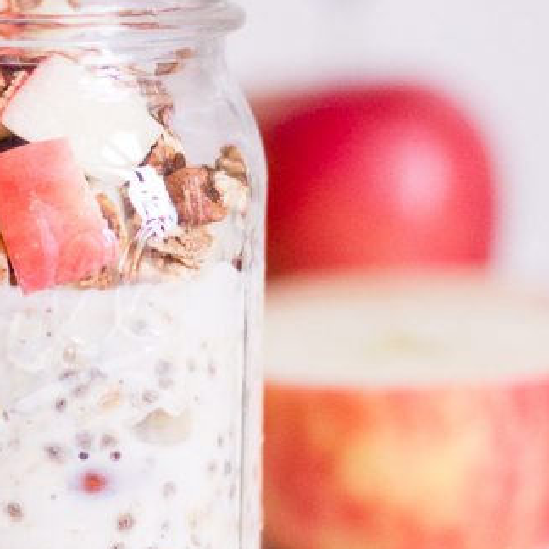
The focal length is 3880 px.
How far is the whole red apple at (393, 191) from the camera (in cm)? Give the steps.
Endpoints: (267, 176), (497, 177)
True size: about 5.0 cm
Size in pixels = sqrt((497 - 267)^2 + (177 - 176)^2) = 230 px
Distance from the camera = focal length * true size / size in pixels = 3880 * 5.0 / 230 = 84.3 cm
